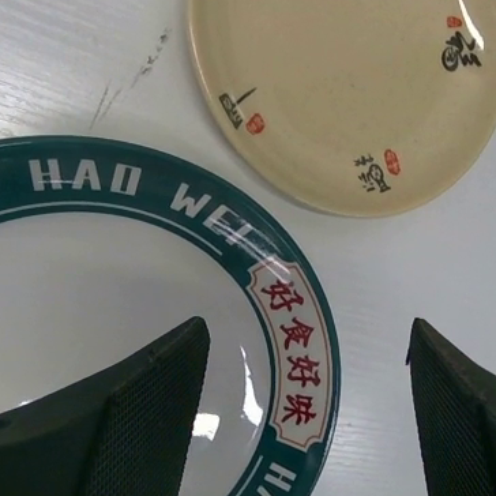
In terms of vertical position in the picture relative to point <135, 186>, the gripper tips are further down.
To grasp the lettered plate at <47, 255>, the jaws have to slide left.
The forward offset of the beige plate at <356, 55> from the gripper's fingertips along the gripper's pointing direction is 5 inches.
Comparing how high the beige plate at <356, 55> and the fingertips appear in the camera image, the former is higher.
